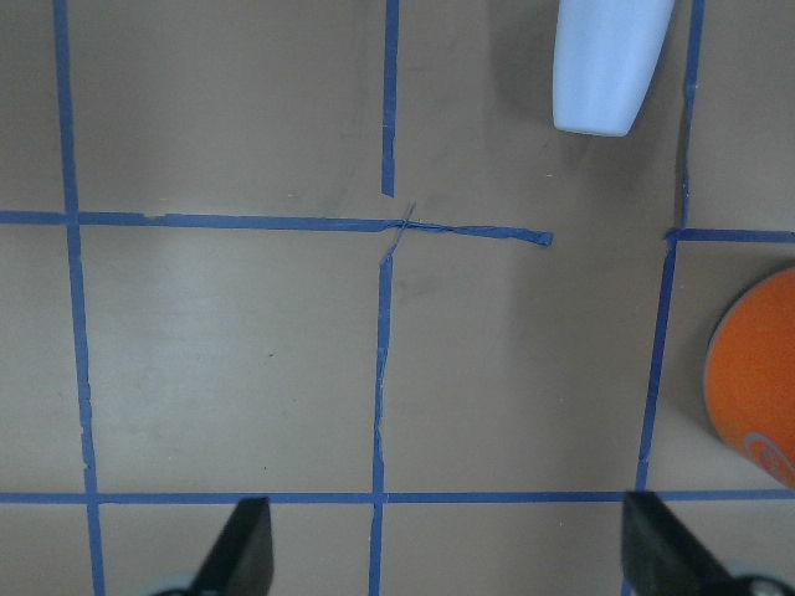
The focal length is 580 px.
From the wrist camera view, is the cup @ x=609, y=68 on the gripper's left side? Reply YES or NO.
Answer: NO
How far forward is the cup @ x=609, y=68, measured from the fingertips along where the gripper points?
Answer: 25 cm
